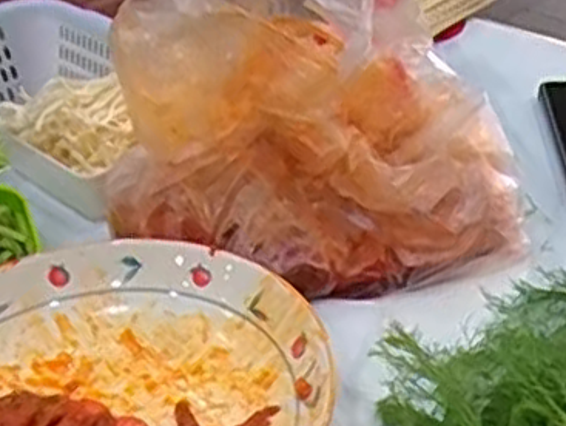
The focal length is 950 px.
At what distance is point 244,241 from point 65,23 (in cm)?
55.8

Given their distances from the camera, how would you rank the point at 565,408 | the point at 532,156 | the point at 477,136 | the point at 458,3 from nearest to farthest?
the point at 565,408 → the point at 477,136 → the point at 532,156 → the point at 458,3

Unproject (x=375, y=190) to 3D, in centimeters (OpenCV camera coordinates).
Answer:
(5.3, -1.3, 54.2)

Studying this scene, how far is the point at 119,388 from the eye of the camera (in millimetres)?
489

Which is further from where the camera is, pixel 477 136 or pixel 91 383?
pixel 477 136

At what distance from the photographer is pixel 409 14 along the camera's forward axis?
0.572 m

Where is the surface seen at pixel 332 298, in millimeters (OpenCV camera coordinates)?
(28, 49, 543)

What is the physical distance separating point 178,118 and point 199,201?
4.8cm

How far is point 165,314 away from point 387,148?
6.62 inches

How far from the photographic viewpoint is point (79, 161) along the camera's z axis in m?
0.629

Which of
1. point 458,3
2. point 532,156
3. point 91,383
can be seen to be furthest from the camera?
point 458,3

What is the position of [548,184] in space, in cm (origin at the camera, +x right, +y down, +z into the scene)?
(17.5, -1.9, 62.2)

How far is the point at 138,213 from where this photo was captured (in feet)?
1.764

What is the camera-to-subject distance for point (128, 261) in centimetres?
53.4

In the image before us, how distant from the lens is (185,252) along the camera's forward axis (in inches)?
20.90

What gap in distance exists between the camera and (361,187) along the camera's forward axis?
549 millimetres

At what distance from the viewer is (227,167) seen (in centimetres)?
54.3

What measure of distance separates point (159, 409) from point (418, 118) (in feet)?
0.751

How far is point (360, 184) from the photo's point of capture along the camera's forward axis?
54.9cm

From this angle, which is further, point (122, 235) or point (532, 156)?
point (532, 156)

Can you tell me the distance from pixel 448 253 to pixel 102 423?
0.695 ft

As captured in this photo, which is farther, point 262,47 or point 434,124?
point 434,124

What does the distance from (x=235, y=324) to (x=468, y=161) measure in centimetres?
16.1
